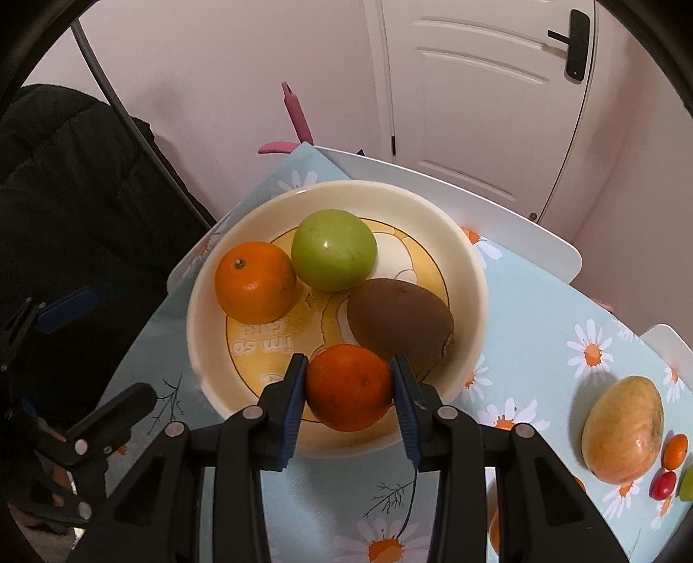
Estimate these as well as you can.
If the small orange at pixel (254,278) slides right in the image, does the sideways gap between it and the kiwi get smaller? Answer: yes
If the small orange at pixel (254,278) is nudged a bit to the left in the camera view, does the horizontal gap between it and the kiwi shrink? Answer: no
